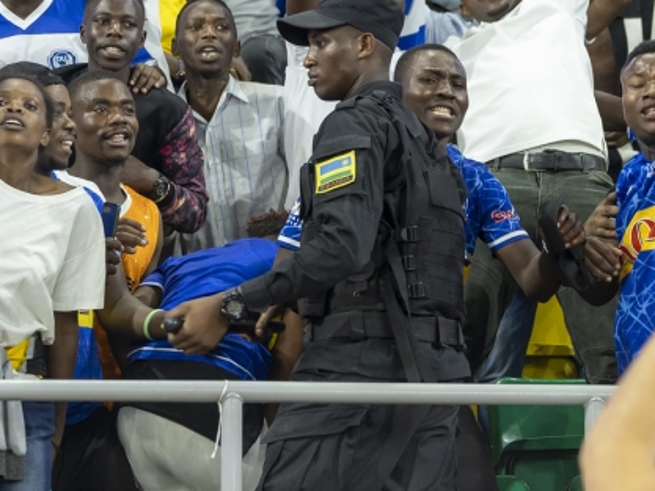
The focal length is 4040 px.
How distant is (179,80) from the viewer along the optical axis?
16400mm

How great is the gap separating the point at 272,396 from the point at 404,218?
3.10ft

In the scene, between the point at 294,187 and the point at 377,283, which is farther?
the point at 294,187

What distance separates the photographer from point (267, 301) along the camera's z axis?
11.8 m

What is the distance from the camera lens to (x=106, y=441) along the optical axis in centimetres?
1277

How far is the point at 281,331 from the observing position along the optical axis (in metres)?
13.1

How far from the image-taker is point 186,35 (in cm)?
1551

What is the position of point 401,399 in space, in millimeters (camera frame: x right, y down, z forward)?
(208, 434, 11419)

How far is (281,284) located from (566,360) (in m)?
2.83

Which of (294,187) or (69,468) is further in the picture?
(294,187)

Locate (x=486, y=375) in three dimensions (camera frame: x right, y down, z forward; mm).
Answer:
(544, 447, 13870)

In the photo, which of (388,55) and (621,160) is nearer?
(388,55)

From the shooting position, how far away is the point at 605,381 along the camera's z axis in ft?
45.2

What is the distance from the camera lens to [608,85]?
16777 millimetres

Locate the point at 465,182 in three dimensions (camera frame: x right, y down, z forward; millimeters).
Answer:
(454, -206, 13277)

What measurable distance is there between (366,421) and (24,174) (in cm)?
170

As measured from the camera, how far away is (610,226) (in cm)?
1327

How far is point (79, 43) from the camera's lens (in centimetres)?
1574

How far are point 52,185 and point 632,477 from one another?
7.57 meters

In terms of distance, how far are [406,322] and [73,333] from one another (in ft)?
4.35

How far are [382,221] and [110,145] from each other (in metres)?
1.90
